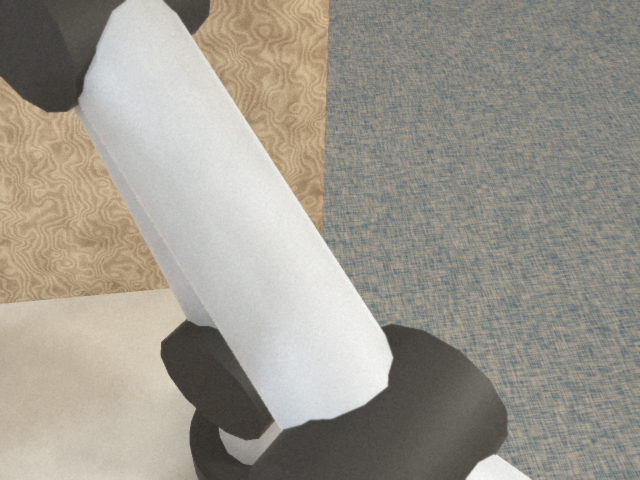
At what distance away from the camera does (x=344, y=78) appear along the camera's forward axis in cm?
227.5

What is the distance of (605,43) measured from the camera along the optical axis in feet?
7.996

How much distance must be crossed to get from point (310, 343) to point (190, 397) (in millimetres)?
184

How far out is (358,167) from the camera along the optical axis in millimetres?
1999

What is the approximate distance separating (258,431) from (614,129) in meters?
1.945

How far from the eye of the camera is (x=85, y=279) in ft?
2.126

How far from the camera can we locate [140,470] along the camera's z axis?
1.814 ft

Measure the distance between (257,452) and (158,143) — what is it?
259 mm

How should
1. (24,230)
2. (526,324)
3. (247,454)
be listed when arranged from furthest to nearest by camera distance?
1. (526,324)
2. (24,230)
3. (247,454)

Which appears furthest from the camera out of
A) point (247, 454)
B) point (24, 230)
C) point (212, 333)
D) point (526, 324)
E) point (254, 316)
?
point (526, 324)

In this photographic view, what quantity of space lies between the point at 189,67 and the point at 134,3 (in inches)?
1.44

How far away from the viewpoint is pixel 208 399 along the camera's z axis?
0.453m

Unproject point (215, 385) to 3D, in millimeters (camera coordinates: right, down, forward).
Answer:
(-59, 82, 433)

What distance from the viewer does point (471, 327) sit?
1646 mm

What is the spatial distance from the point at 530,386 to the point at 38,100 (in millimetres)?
1359

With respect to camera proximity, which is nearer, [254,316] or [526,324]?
[254,316]

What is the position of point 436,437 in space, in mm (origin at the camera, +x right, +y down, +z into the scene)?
(46, 79, 305)

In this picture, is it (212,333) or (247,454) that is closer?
(212,333)

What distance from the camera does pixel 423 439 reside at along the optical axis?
0.992ft

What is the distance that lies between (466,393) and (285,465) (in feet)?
0.267

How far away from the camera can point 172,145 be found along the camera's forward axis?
0.322 m

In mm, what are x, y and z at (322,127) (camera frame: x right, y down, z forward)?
(2, -83, 566)
